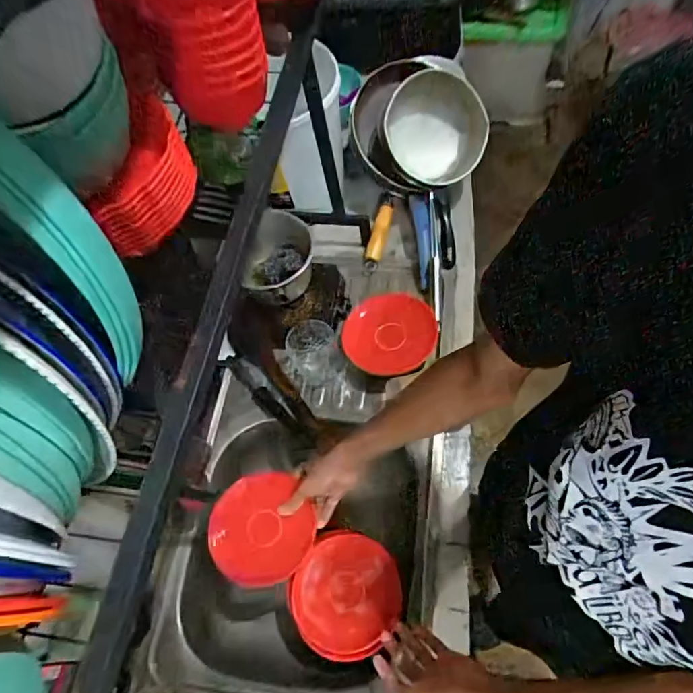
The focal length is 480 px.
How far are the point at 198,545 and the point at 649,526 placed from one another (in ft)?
2.14

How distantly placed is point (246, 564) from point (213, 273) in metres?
0.44

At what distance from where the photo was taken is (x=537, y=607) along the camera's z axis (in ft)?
2.23

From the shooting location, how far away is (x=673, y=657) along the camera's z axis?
0.34m

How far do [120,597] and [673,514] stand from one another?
2.291ft

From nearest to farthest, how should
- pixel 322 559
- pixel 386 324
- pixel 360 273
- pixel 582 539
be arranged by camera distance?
pixel 582 539
pixel 322 559
pixel 386 324
pixel 360 273

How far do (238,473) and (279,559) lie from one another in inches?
8.47

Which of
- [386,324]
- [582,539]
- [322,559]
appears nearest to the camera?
[582,539]

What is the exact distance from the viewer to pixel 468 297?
0.92 metres

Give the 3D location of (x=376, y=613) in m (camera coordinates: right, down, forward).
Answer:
(0.044, 0.386, 0.670)

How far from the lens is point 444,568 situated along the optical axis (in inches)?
26.41

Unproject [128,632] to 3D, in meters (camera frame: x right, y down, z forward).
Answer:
(-0.303, 0.398, 0.671)

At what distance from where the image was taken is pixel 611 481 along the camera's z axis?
32.2 centimetres

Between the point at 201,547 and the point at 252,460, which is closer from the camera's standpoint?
the point at 201,547

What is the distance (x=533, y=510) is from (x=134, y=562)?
1.881 ft

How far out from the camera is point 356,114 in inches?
42.07

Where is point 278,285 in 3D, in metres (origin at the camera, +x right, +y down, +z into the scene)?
(-0.112, -0.101, 0.832)

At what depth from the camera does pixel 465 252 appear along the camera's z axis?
0.91 metres

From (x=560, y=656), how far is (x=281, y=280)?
726 millimetres

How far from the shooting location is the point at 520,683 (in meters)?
0.45

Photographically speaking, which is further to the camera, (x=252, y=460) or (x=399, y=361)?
(x=252, y=460)

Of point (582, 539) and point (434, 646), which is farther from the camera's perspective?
point (434, 646)

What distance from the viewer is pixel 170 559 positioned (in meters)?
0.73
